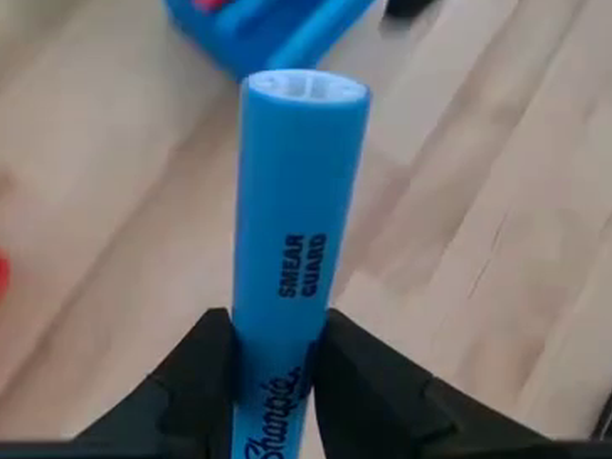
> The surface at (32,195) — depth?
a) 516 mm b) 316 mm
b) 316 mm
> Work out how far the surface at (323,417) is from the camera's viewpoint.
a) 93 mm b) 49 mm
a) 93 mm
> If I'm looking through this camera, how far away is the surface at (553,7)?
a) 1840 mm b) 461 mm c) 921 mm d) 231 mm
b) 461 mm
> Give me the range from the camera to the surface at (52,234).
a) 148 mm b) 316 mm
b) 316 mm
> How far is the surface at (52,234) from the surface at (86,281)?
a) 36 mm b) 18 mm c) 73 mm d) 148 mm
a) 36 mm
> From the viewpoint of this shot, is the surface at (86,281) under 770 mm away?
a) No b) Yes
b) Yes
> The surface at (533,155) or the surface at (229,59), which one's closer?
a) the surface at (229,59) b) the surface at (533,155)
a) the surface at (229,59)
